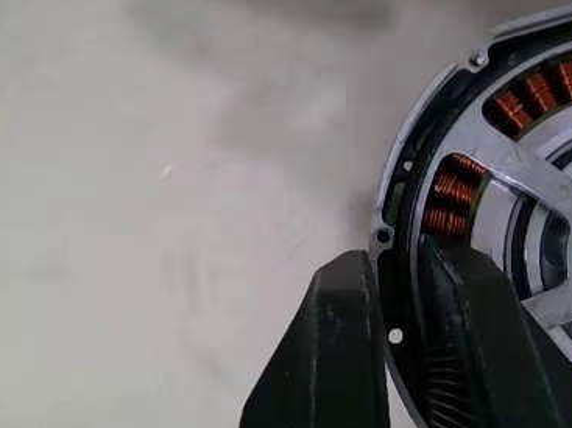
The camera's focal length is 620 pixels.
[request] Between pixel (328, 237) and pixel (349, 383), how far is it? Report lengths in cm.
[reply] ~8.7 cm
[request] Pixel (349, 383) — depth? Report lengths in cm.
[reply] ~6.5 cm
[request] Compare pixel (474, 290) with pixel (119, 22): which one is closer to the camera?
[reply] Pixel (474, 290)
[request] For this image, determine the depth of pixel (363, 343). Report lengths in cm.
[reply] ~6.9 cm
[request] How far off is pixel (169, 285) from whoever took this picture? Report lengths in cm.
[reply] ~16.1 cm
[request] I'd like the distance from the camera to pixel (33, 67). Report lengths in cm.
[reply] ~17.6 cm
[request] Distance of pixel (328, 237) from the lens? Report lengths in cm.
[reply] ~15.1 cm
